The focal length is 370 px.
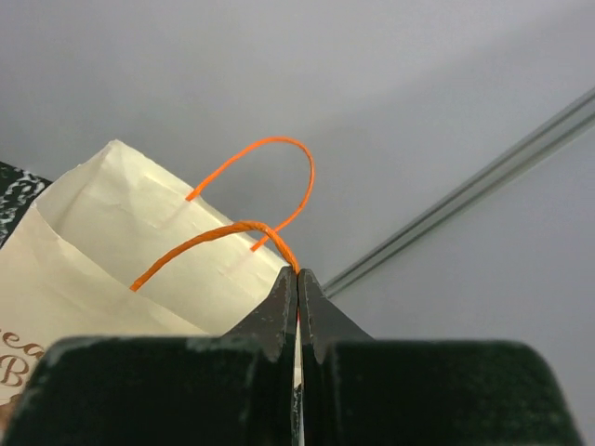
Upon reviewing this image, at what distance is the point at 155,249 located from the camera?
29.3 cm

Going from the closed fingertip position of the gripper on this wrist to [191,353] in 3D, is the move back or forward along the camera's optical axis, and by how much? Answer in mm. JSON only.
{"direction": "back", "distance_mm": 114}

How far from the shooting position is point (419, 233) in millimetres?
676

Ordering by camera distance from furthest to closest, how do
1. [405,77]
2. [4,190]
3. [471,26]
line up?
[4,190] → [405,77] → [471,26]

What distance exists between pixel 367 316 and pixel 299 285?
62.5 centimetres

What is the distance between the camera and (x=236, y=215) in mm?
713

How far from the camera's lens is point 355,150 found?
579 millimetres

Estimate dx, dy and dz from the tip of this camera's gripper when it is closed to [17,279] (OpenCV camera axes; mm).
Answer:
(-155, 9, 49)

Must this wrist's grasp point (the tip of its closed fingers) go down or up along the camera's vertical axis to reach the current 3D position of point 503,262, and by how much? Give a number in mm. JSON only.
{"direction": "down", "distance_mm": 31}

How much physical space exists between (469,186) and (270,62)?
0.372m

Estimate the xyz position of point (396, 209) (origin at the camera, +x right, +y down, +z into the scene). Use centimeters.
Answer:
(17.6, -3.2, 67.3)

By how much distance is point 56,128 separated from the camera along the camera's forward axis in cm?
57.9

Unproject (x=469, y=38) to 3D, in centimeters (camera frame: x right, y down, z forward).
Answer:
(20.9, -23.4, 44.7)

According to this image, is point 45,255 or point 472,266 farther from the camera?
point 472,266

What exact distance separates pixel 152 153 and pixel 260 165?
0.601 ft

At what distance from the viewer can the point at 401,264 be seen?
0.695m

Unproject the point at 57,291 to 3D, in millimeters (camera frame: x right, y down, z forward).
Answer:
(-135, 36, 200)

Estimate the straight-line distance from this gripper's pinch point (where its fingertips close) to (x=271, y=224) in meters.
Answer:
0.581

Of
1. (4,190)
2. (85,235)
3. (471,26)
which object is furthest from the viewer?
(4,190)

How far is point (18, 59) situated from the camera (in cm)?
49.2

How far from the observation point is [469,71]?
476 millimetres

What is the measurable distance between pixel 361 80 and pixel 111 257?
0.386m

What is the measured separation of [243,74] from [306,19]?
0.362 ft

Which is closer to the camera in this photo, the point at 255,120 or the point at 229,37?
the point at 229,37

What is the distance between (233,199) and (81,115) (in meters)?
0.275

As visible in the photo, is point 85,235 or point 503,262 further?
point 503,262

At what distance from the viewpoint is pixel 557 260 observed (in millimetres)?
449
